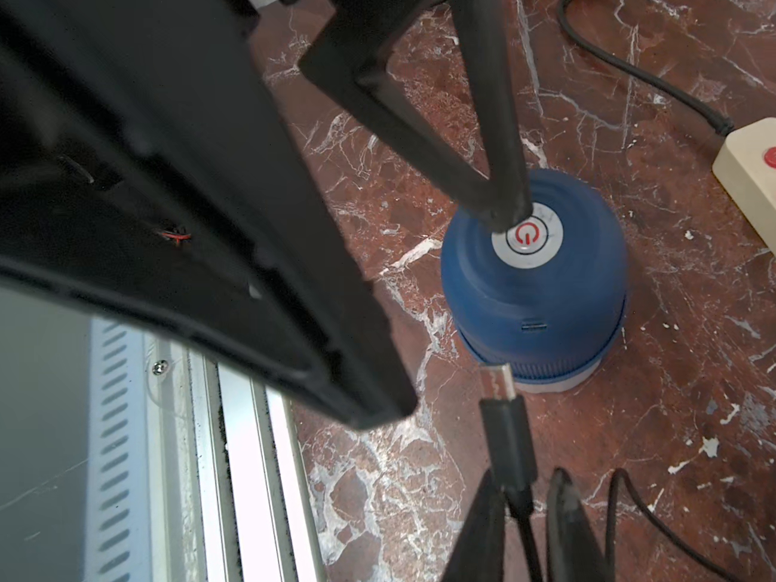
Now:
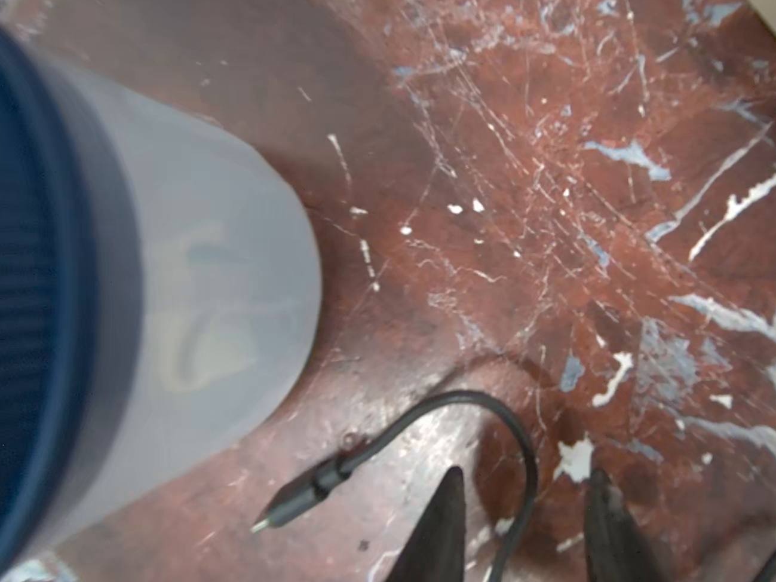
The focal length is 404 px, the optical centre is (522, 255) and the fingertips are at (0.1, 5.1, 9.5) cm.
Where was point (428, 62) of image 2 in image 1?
[661, 268]
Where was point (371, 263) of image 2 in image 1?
[625, 337]
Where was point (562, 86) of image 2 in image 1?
[717, 292]
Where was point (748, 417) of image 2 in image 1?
out of view
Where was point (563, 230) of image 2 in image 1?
[712, 346]
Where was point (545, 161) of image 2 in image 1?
[707, 317]
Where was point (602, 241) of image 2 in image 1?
[729, 355]
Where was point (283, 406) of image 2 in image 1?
[573, 388]
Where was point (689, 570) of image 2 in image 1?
[760, 513]
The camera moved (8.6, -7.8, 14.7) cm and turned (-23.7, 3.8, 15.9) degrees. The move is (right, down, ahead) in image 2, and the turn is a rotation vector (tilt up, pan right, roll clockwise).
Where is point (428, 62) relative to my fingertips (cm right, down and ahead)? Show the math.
In image 1: (661, 268)
Lens distortion: small
Corrected for the turn = (661, 268) rotated by (23.7, -3.8, -15.9) degrees = (617, 57)
Shift in x = 617 - 428 = 189 px
Pixels from centre = 617 - 522 = 95 px
Depth = (focal length × move right - pixels from centre × move ahead) / shift = (404 × 8.6 - 95 × 14.7) / 189 = (3474.4 - 1396.5) / 189 = 2077.9 / 189 = 11.0 cm
Right of the camera ≈ -2.6 cm
Down from the camera ≈ -4.9 cm
From the fingertips = (right, down, depth) - fingertips = (-2.6, -4.9, 11.0) - (0.1, 5.1, 9.5) = (-2.7, -10.0, 1.5) cm
Between the fingers? no
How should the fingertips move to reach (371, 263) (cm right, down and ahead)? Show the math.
In image 1: (625, 337)
Lens distortion: small
Corrected for the turn = (625, 337) rotated by (23.7, -3.8, -15.9) degrees = (593, 142)
Shift in x = 593 - 371 = 222 px
Pixels from centre = 593 - 522 = 71 px
Depth = (focal length × move right - pixels from centre × move ahead) / shift = (404 × 8.6 - 71 × 14.7) / 222 = (3474.4 - 1043.7) / 222 = 2430.7 / 222 = 10.9 cm
Right of the camera = (x - centre x) × depth / focal length = (371 - 522) × 10.9 / 404 = -4.1 cm
Down from the camera = (y - centre y) × depth / focal length = (263 - 255) × 10.9 / 404 = 0.2 cm
From the fingertips = (right, down, depth) - fingertips = (-4.1, 0.2, 10.9) - (0.1, 5.1, 9.5) = (-4.2, -4.9, 1.4) cm
Between the fingers? no
